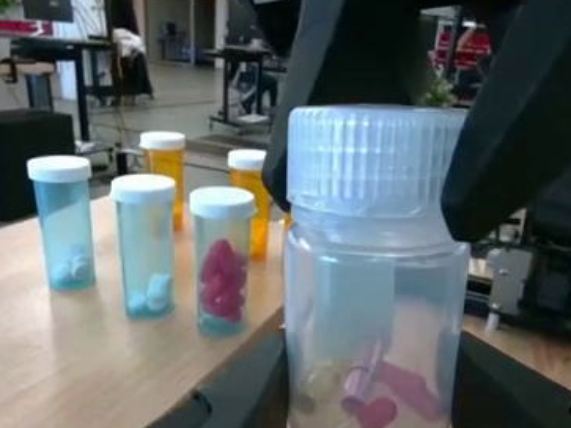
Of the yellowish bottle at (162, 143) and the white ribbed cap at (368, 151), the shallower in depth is the white ribbed cap.
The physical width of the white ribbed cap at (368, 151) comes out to 17mm.
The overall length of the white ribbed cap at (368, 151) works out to 28mm.
